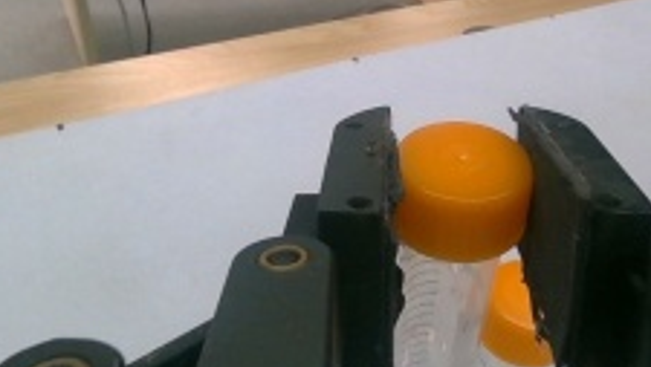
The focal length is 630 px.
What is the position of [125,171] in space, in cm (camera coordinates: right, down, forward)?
(-10.6, -0.7, 35.0)

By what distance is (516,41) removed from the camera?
0.488m

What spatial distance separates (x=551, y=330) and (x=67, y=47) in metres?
2.046

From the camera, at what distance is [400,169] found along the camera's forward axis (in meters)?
0.096

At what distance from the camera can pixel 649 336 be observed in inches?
2.81

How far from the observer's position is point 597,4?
61.0cm

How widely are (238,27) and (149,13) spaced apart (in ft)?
0.986

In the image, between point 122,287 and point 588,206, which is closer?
point 588,206

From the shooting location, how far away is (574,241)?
77 millimetres

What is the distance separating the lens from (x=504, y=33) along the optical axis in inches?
19.63

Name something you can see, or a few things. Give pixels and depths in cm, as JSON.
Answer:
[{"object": "held tube", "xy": [461, 195], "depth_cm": 9.1}]

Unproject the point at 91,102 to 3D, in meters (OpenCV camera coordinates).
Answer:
(-0.156, -0.055, 0.439)

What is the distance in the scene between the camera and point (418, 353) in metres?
0.106

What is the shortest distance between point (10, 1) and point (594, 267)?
95.81 inches

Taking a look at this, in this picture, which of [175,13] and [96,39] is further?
[175,13]

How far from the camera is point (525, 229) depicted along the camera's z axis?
0.098 m

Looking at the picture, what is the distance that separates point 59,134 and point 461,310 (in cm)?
32.8

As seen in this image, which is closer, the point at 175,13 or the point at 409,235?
the point at 409,235
